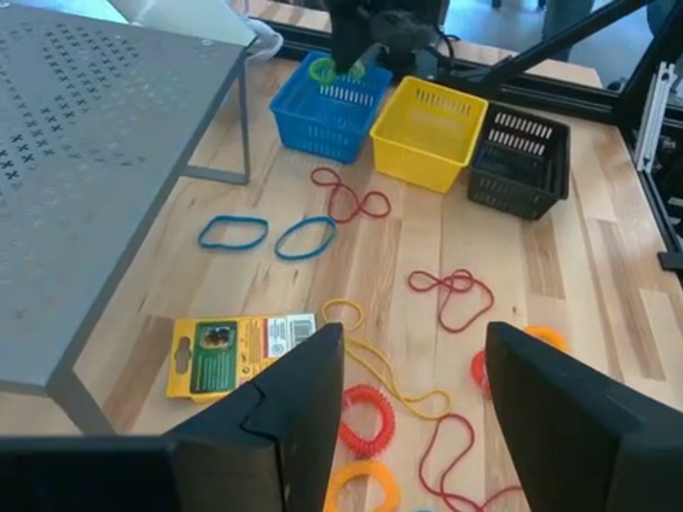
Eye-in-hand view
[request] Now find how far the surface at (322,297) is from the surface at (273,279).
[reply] 0.049 meters
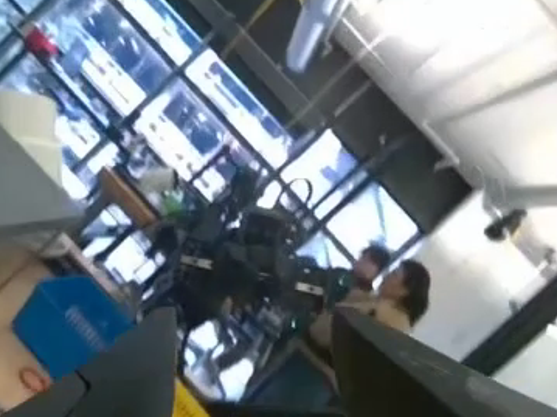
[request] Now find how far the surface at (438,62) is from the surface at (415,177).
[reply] 1.043 meters
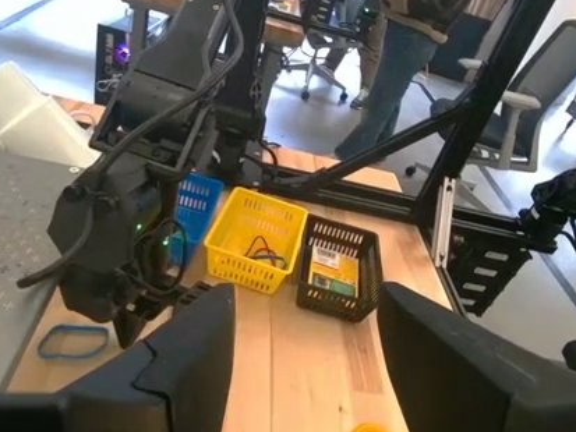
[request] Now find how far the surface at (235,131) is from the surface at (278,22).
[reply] 1.368 meters
